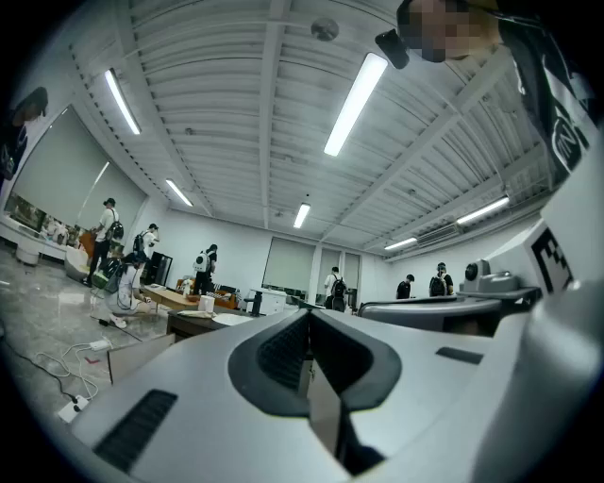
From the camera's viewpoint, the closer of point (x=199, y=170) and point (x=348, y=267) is point (x=199, y=170).
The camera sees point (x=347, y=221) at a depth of 368 cm.
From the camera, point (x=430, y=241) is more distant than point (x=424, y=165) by 161 cm.
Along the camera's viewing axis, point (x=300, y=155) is 202 cm out.
